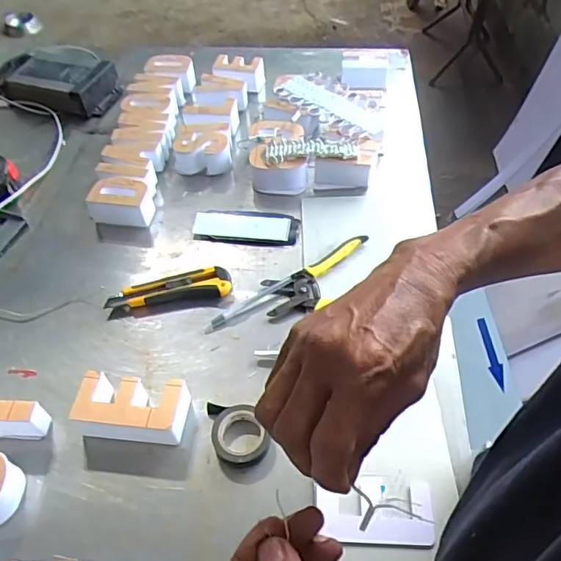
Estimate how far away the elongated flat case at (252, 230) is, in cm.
73.3
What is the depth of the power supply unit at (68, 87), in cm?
93.2
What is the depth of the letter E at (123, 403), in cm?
55.0
